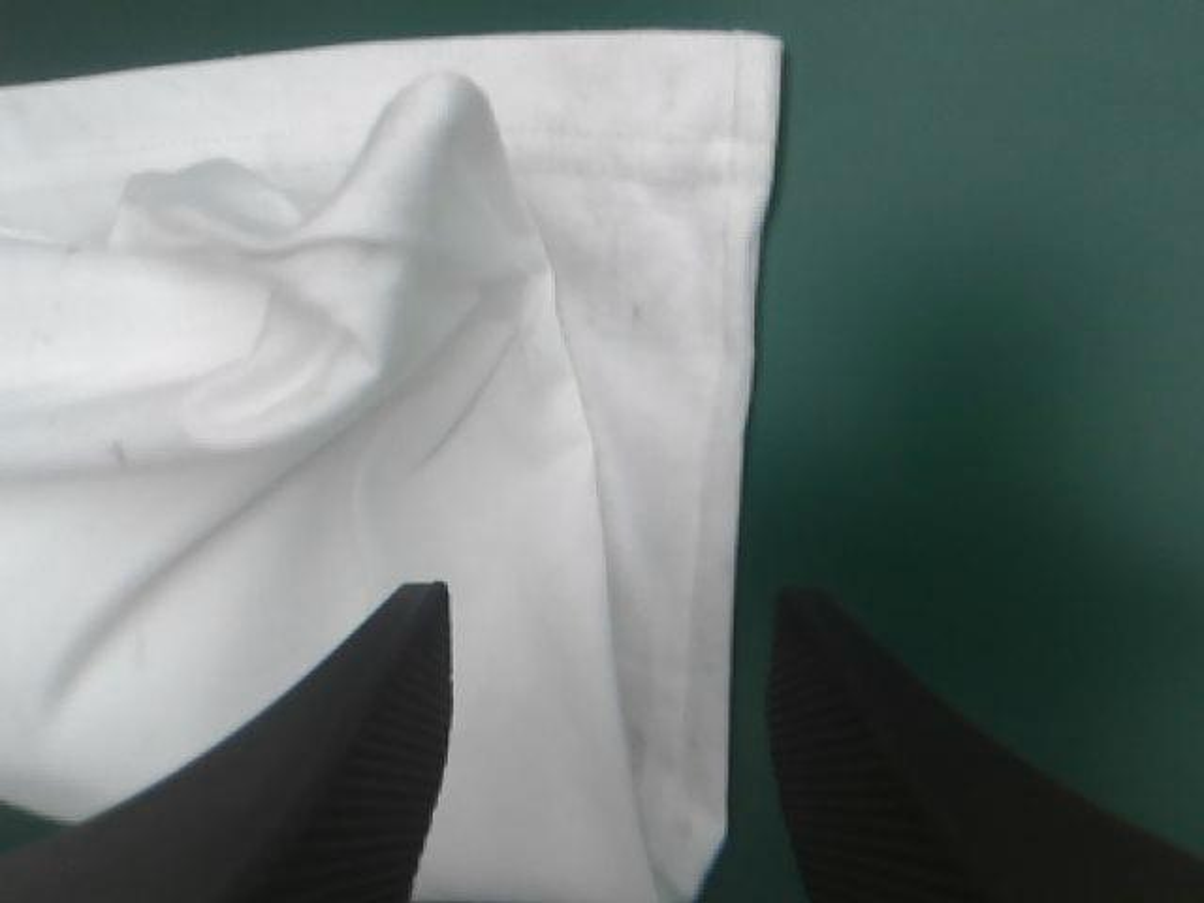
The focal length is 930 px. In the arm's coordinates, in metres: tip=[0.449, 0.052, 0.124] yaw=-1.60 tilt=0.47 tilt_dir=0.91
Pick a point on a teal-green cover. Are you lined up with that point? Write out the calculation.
Teal-green cover: at (979, 377)
Spot straight below the gripper: (708, 567)
Gap right in the picture ≈ 0.042 m
Gap up in the picture ≈ 0.036 m
Picture right, in the arm's axes = (cos(yaw), sin(yaw)) = (cos(-1.60), sin(-1.60)) = (-0.029, -1.000)
Picture up, in the arm's axes = (-sin(yaw), cos(yaw)) = (1.000, -0.029)
Move = gap right × picture right + gap up × picture up = 0.042 × (-0.029, -1.000) + 0.036 × (1.000, -0.029) = (0.035, -0.043) m
Goal = tip + move = (0.449, 0.052) + (0.035, -0.043) = (0.484, 0.009) m
Distance to move = √(0.035² + (-0.043)²) = 0.055 m
Lined up (within 0.02 m)? 0.055 ≥ 0.02, so no
